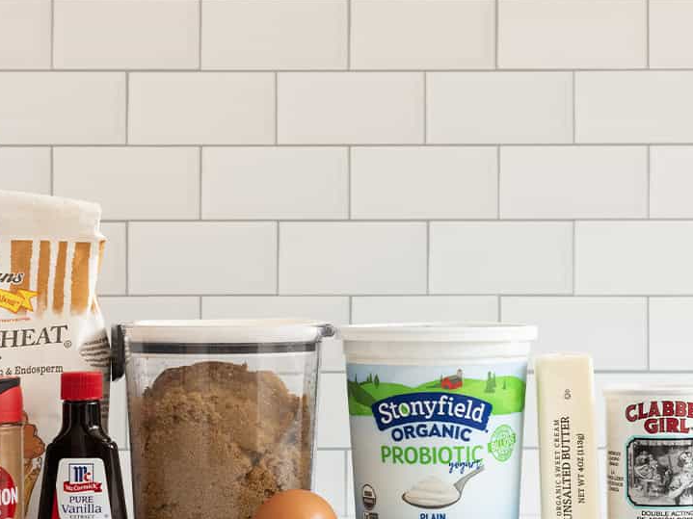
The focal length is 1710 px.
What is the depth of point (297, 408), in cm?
97.6
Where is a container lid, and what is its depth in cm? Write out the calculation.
Location: (225, 335)
Opposite edges: (123, 335), (333, 333)
Size in the image = sqrt((333 - 123)**2 + (335 - 333)**2) = 210 px
Actual size ~ 11.9 cm
Depth = focal length * actual size / size in the image = 1710 * 11.9 / 210 = 96.9 cm
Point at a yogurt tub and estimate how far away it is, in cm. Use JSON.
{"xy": [439, 439], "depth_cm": 94.9}
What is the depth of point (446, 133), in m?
1.26
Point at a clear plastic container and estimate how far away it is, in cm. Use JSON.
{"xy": [216, 430], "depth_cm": 95.6}
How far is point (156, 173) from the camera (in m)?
1.25
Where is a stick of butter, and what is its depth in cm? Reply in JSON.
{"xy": [569, 462], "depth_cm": 96.9}
